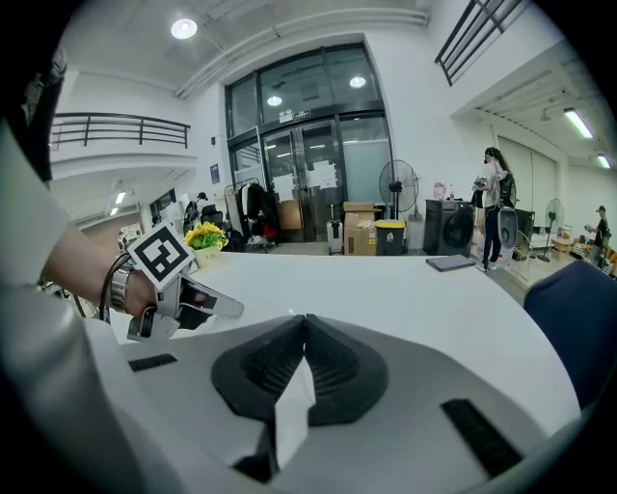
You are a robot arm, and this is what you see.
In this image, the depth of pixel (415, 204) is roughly two hundred eight centimetres.
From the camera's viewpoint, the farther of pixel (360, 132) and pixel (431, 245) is pixel (360, 132).
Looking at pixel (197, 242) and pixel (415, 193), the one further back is pixel (415, 193).
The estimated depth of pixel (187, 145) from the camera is two hundred eighty-seven centimetres.
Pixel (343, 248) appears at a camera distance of two hundred twenty-nine centimetres.
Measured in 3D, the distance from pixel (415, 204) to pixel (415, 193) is eighteen centimetres.
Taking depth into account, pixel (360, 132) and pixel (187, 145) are four hundred forty-four centimetres apart.
